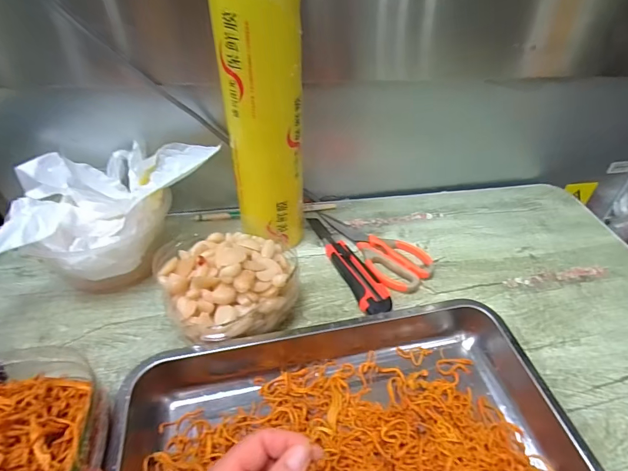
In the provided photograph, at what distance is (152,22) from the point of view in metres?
0.785

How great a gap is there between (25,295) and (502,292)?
596mm

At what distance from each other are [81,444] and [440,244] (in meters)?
0.477

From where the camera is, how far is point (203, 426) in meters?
0.378

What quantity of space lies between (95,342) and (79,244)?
0.363 ft

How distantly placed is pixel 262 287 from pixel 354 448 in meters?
0.183

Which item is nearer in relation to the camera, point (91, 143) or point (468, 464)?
point (468, 464)

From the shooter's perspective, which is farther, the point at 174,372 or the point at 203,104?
the point at 203,104

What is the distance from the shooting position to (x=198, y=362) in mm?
406

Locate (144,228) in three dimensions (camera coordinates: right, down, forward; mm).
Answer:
(-196, -8, 471)

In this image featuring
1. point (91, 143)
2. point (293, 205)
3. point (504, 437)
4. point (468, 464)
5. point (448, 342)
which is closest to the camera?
point (468, 464)

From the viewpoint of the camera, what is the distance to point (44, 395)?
317 millimetres

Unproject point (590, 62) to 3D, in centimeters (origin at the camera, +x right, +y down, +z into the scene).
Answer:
(109.4, -68.5, 142.9)

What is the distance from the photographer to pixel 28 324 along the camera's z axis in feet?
1.512

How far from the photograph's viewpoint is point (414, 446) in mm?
337

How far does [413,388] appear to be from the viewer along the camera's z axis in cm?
39.7

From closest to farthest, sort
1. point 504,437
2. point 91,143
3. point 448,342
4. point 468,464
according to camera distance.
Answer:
point 468,464 → point 504,437 → point 448,342 → point 91,143

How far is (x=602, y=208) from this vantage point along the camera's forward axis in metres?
0.822

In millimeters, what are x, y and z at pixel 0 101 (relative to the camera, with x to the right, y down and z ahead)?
(-386, -166, 516)

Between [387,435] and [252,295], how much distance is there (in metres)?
0.189

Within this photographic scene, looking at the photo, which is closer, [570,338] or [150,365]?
[150,365]

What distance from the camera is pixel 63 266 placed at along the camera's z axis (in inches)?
17.99

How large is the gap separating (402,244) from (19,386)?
446 mm
